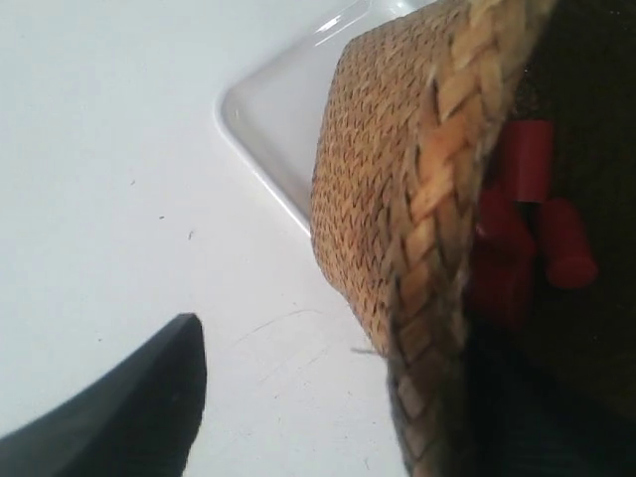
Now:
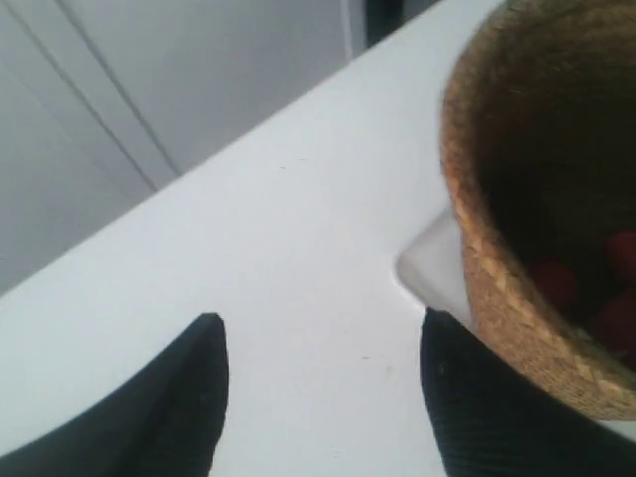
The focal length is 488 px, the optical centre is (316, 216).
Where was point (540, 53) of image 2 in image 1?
out of view
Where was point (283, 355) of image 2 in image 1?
[61, 200]
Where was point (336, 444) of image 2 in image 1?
[126, 317]
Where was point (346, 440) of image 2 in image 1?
[140, 312]
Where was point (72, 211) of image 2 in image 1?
out of view
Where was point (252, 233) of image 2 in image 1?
[27, 20]
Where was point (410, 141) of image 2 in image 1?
out of view
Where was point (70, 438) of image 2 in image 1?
on the gripper
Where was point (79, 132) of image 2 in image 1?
out of view
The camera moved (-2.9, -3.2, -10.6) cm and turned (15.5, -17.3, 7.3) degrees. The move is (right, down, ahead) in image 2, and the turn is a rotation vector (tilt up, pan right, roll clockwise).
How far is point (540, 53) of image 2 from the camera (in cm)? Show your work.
In image 1: out of view, so can't triangulate
Depth by eye ≈ 32.1 cm
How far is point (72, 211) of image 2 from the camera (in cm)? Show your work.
In image 1: out of view, so can't triangulate
Depth by eye ≈ 66.6 cm
